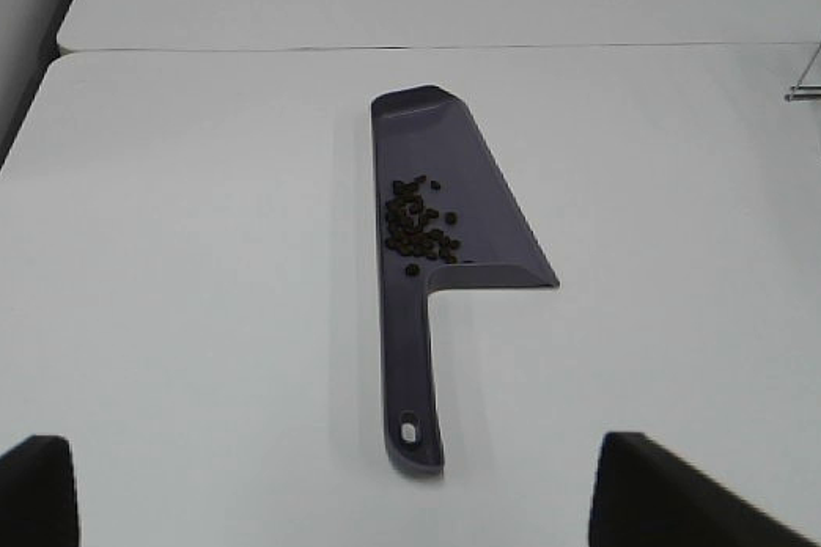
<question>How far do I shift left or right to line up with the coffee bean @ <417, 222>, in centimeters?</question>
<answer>6.4 centimeters to the right, more or less.</answer>
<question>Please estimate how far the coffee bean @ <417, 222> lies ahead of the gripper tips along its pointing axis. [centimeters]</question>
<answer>Something like 42.1 centimeters.</answer>
